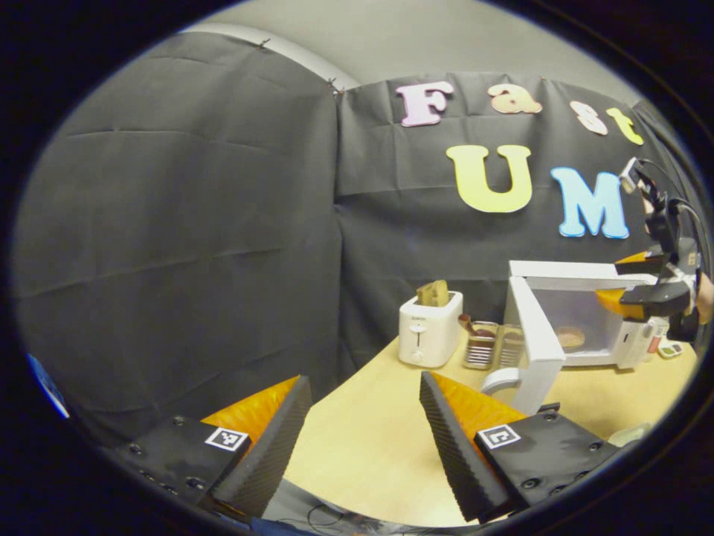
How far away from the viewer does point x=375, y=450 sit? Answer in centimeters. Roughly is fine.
I'd say 28 cm.

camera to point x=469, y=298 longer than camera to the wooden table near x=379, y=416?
yep

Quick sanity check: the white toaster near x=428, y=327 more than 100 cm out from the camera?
nope

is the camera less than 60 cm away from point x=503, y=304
nope

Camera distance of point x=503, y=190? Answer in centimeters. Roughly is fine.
The camera is 77 cm from point x=503, y=190.

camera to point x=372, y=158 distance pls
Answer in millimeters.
981 mm from the camera.

